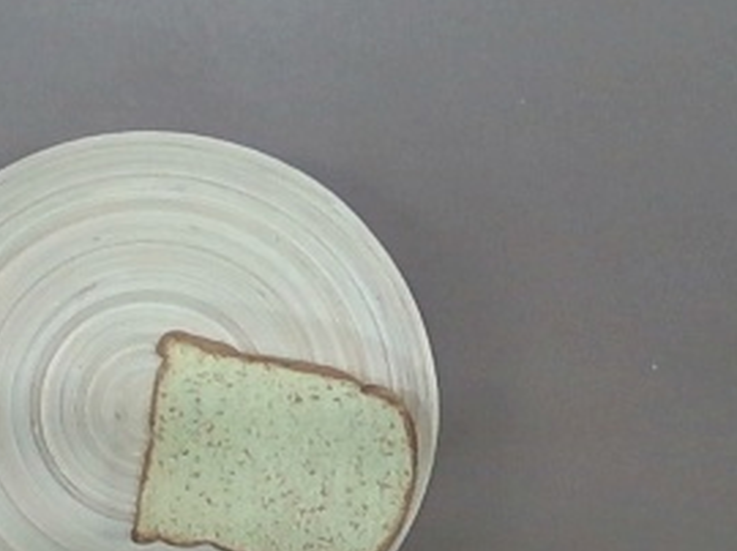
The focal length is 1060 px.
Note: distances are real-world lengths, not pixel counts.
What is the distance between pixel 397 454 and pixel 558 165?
0.179 m

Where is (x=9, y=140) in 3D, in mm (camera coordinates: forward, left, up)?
(543, 189, 72)

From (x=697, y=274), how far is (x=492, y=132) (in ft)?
0.457

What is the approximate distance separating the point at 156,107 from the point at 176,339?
122 millimetres

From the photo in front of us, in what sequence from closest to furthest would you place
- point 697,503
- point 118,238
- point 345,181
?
1. point 118,238
2. point 345,181
3. point 697,503

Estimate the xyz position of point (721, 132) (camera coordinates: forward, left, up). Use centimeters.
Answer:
(60.4, -18.5, 7.5)

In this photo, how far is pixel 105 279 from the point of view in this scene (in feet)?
1.778

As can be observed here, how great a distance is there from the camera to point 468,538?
61.0 centimetres

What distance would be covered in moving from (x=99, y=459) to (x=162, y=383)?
0.060 metres

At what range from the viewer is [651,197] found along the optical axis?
1.976ft

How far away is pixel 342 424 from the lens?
539mm

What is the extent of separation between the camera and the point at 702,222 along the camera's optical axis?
1.996 ft

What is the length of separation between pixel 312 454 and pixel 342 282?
89 millimetres

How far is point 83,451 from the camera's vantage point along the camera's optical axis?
1.822 feet

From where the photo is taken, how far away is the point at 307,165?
570 mm

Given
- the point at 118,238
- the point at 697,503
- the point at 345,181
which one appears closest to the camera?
the point at 118,238

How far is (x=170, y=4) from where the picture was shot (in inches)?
21.56

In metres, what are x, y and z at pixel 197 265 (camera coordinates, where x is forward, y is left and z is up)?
(0.547, 0.089, 0.005)

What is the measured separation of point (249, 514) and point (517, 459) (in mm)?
160

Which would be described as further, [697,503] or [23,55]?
[697,503]

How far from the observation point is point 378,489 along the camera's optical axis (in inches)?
21.25

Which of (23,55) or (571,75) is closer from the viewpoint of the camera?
(23,55)

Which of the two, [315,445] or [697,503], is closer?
[315,445]
